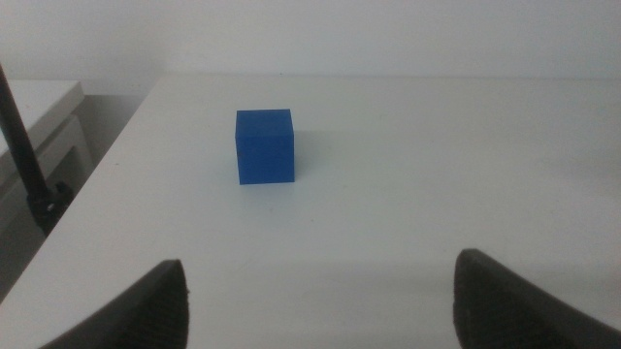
Operator: How far sideways must you move the gripper to be aligned with the dark pole @ [49, 203]? Reply in plain English.
Robot: From here, 270 mm to the left.
Operator: How far ahead, along the approach direction, is the dark rod from the gripper fingers? Reply in plain English.
Robot: About 306 mm, forward only.
Operator: How far must the jaws travel forward to reach the level of the dark pole @ [49, 203]? Reply in plain English.
Robot: Estimated 312 mm.
